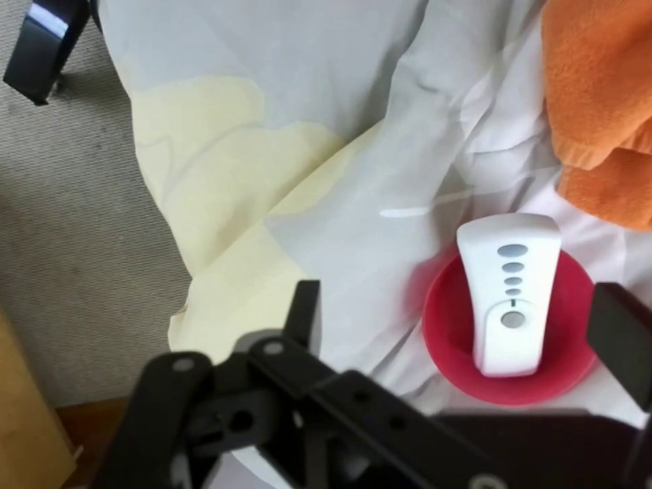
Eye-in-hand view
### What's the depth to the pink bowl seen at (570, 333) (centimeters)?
about 34.9cm

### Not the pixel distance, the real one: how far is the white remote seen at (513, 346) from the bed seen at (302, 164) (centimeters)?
about 18.8cm

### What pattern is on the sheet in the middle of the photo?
It has large pale yellow patches on a whitish-grey background.

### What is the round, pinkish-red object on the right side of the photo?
It is a bowl.

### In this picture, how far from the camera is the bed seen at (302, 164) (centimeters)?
about 33.7cm

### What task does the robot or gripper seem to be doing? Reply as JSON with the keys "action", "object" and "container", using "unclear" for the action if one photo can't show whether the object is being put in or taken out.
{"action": "unclear", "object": "white remote control", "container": "pinkish-red bowl"}

